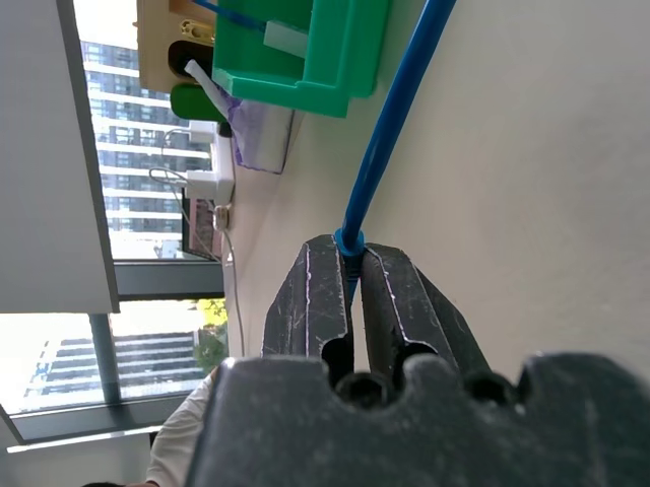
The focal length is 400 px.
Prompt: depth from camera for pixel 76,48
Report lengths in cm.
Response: 65.8 cm from the camera.

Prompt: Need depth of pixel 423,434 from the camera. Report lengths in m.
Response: The camera is 0.051 m from pixel 423,434.

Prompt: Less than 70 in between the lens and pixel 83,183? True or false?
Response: true

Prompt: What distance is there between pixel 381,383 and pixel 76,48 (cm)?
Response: 80.2 cm or so.

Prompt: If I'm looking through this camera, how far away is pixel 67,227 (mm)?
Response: Roughly 850 mm.

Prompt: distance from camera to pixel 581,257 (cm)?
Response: Somewhere near 10.9 cm.

